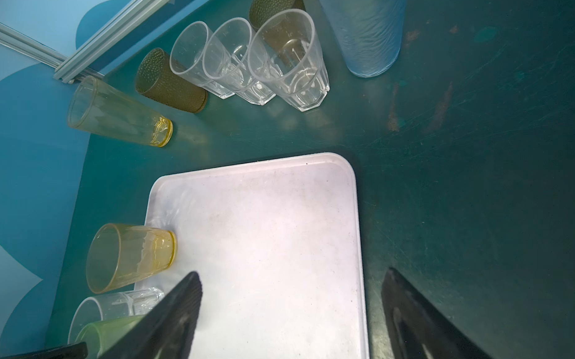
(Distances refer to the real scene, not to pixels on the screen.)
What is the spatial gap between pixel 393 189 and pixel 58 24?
2.746 feet

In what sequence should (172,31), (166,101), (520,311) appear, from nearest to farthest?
(520,311) < (166,101) < (172,31)

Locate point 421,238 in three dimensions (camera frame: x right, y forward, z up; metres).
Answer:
(0.132, 0.211, -0.053)

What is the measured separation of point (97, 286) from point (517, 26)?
570 millimetres

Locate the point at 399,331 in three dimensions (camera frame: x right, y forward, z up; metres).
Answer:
(0.044, 0.087, -0.056)

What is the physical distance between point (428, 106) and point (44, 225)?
846mm

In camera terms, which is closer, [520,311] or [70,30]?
[520,311]

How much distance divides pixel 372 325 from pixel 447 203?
0.442ft

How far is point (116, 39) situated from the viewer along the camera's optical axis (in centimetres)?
48.5

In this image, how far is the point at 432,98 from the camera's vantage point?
0.734 ft

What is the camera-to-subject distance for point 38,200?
52.9 centimetres

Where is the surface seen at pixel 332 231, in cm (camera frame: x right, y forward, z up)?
(5.2, 24.9, -5.5)

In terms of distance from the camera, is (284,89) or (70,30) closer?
(284,89)

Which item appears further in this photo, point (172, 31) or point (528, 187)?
point (172, 31)

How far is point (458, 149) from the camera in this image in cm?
20.7

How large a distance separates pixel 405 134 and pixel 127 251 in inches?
14.90

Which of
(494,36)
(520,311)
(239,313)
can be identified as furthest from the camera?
(239,313)

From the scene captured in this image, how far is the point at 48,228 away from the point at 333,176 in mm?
729

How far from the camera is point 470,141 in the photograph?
0.203 meters

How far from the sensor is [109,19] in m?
0.495

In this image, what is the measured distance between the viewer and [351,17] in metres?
0.181

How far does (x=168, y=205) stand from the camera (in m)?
0.389

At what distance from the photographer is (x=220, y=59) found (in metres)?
0.294
